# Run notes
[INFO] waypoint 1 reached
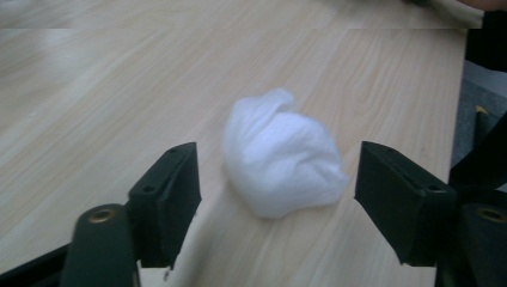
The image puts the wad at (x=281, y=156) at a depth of 12.6 cm.
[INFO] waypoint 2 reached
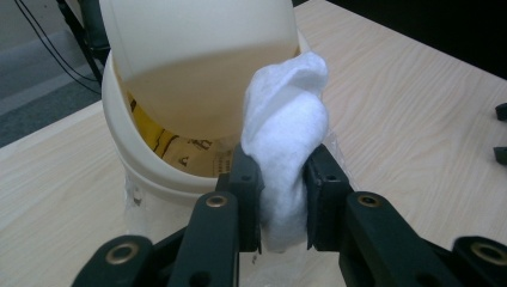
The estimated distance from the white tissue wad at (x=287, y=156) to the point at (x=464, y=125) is 37.5 cm.
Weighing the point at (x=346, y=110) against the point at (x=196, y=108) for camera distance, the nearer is the point at (x=196, y=108).
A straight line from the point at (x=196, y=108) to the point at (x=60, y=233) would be 20.7 cm long.
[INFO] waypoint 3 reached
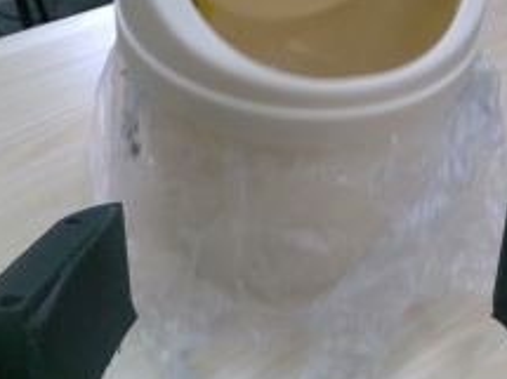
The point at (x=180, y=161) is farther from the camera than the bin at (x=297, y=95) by 3.3 cm.
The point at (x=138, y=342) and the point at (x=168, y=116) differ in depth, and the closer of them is the point at (x=168, y=116).
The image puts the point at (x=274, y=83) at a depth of 13.8 cm.
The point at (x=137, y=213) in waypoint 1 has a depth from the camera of 6.6 cm.
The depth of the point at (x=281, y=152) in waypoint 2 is 8.6 cm.
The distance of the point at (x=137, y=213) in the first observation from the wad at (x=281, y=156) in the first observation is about 7.5 cm.
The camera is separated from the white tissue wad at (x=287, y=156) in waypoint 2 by 8.5 cm.
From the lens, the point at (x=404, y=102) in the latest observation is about 14.4 cm away.
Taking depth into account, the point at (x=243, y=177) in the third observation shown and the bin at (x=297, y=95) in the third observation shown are 3.7 cm apart.
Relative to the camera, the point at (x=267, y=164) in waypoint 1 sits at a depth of 12.4 cm.
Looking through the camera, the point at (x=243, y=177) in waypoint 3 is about 16.4 cm away.
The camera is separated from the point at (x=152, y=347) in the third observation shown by 23.7 cm.
